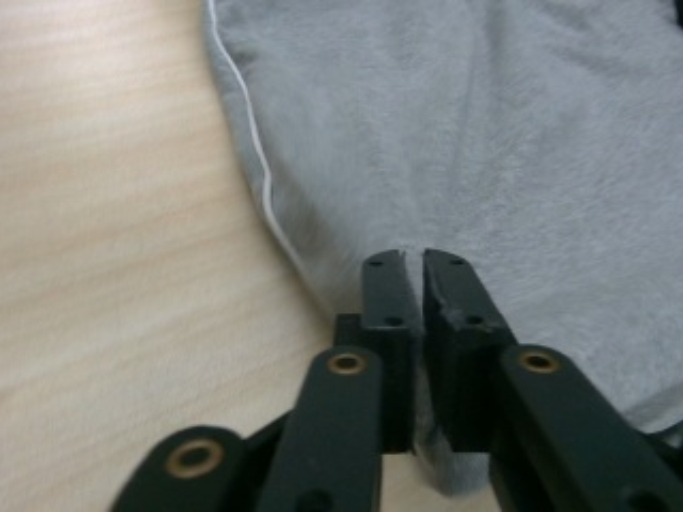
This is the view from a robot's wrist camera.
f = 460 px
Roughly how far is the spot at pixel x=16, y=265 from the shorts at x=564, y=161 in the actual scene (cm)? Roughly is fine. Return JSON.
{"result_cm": 23}
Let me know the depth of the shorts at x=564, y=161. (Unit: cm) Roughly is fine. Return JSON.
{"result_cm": 22}
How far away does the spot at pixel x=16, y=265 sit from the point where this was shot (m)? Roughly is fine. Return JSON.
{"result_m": 0.16}
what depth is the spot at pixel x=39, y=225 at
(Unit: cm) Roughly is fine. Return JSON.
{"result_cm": 17}
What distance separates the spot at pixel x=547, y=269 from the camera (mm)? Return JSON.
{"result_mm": 188}
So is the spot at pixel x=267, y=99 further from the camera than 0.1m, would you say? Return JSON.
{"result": true}
